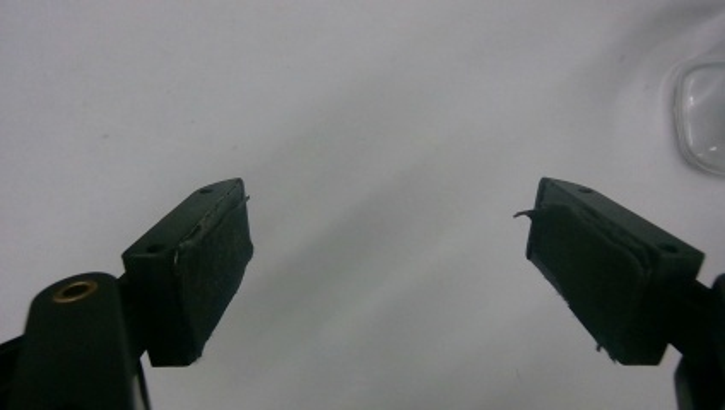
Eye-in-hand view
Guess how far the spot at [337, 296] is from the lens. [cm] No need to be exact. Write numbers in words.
Twenty centimetres
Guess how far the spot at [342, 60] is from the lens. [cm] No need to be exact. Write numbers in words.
Twenty-three centimetres
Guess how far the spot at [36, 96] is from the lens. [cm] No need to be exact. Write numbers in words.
Twenty-two centimetres
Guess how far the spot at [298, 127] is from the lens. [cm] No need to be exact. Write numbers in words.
Twenty-two centimetres
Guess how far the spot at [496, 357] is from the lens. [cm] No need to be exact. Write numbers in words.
Nineteen centimetres
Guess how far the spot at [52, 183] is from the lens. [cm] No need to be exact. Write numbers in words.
Twenty-one centimetres
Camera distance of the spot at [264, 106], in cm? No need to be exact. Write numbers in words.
Twenty-two centimetres
